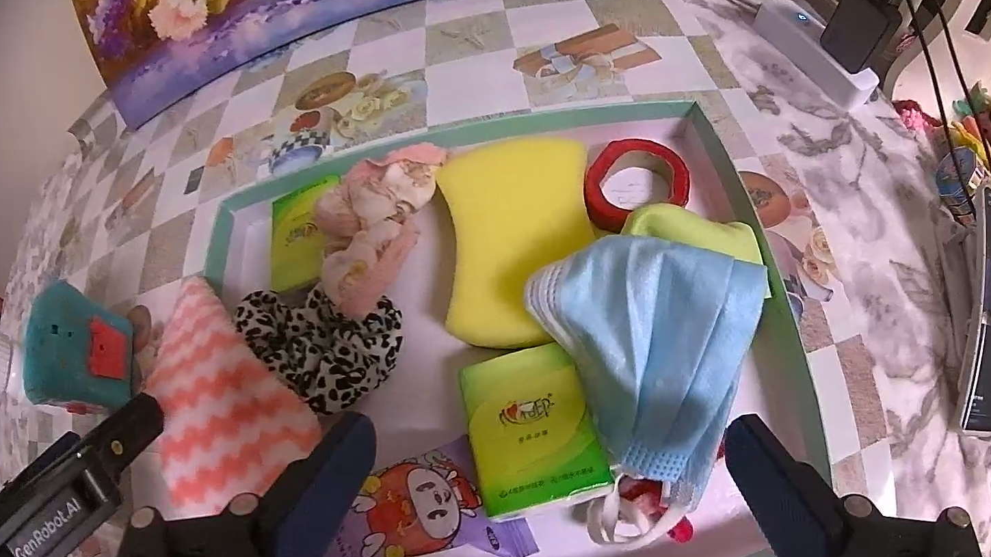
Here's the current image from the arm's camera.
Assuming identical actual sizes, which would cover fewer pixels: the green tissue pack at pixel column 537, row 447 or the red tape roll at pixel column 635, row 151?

the red tape roll

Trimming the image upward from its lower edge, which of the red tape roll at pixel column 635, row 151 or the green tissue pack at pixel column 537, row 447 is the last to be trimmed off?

the red tape roll

